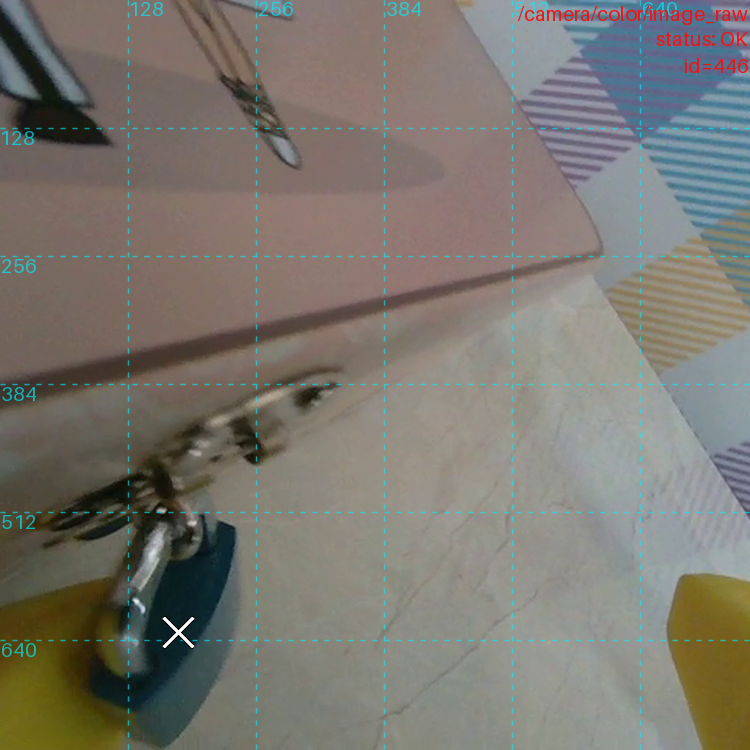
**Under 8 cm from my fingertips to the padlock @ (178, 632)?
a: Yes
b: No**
a: Yes

